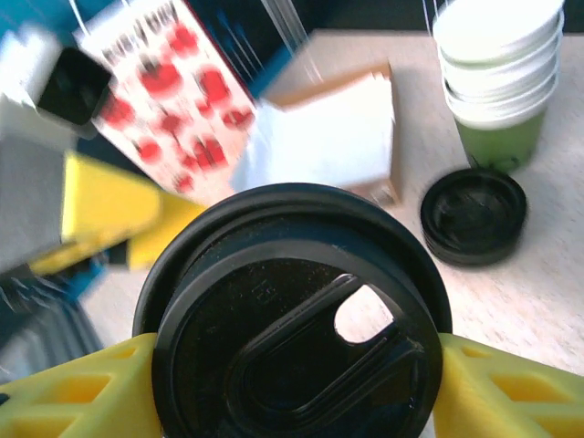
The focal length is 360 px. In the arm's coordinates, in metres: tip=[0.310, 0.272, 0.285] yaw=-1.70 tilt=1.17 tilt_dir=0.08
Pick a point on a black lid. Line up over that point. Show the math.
Black lid: pixel (297, 310)
Where the gripper would land: (298, 355)
Offset right in the picture ≈ 0.008 m
Offset up in the picture ≈ 0.004 m
Picture right, in the arm's axes = (cos(yaw), sin(yaw)) = (cos(-1.70), sin(-1.70)) = (-0.129, -0.992)
Picture up, in the arm's axes = (-sin(yaw), cos(yaw)) = (0.992, -0.129)
Move = offset right · picture right + offset up · picture up = 0.008 · (-0.129, -0.992) + 0.004 · (0.992, -0.129) = (0.003, -0.008) m
Target = tip + move = (0.310, 0.272) + (0.003, -0.008) = (0.313, 0.264) m
Distance to move = √(0.003² + (-0.008)²) = 0.009 m
Lined up to begin with (within 0.02 m)? 0.009 < 0.02, so yes
